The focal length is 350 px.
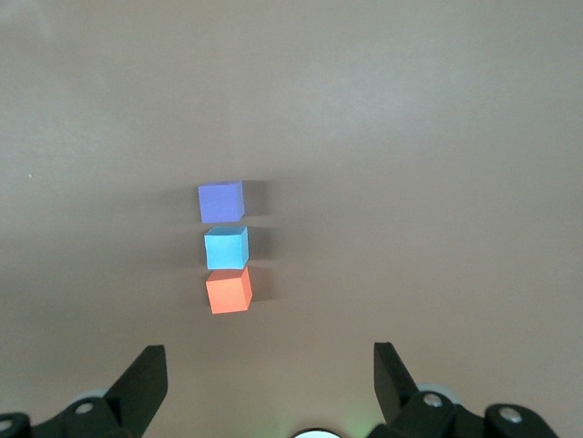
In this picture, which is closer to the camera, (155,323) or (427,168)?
(427,168)

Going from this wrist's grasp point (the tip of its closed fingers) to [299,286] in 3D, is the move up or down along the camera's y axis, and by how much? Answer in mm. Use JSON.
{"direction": "down", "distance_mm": 61}

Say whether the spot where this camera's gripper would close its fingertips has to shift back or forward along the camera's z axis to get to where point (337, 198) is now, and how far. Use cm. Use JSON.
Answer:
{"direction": "forward", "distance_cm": 44.3}

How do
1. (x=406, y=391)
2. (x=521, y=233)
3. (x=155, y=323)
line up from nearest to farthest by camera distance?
(x=406, y=391) → (x=521, y=233) → (x=155, y=323)

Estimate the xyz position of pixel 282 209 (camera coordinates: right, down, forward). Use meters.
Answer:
(-0.019, -0.019, 0.617)

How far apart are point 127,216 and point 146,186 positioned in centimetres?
6.8

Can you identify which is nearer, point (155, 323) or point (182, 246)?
point (182, 246)

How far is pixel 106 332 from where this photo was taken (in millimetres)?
694

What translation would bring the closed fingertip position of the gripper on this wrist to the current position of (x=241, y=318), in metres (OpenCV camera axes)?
(-0.089, 0.127, 0.511)

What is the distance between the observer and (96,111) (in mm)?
588

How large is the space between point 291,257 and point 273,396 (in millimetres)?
303

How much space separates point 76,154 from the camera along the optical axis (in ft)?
1.992

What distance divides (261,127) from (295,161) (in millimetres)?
78

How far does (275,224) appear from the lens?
0.625 meters

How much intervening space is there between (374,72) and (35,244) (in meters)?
0.678

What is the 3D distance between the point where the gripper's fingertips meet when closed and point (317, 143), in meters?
0.464

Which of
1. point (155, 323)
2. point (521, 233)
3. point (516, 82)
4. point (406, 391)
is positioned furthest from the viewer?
point (155, 323)

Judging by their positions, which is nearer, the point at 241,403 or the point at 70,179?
the point at 70,179

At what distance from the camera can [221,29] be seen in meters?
0.547

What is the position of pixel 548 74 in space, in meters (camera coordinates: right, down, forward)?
(0.396, -0.227, 0.542)

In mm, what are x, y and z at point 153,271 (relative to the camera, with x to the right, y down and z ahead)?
(-263, 95, 658)

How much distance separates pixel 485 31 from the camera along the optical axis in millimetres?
531

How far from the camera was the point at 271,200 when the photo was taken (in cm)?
61.4

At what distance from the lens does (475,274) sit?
630mm

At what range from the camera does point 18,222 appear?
2.105 ft

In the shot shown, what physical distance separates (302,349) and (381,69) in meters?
0.521

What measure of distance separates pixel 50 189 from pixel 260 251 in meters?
0.391
